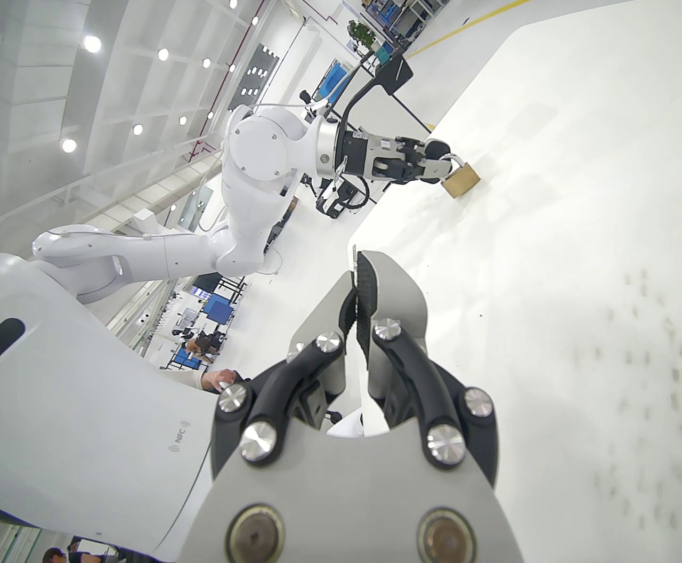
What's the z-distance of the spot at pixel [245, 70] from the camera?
About 513.6 centimeters.
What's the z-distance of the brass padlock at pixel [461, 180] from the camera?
About 36.1 centimeters.
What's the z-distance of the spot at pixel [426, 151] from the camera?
About 34.6 centimeters.
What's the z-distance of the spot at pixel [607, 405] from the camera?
About 14.0 centimeters.
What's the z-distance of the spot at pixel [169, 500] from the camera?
About 25.8 centimeters.
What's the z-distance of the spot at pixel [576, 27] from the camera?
About 32.6 centimeters.
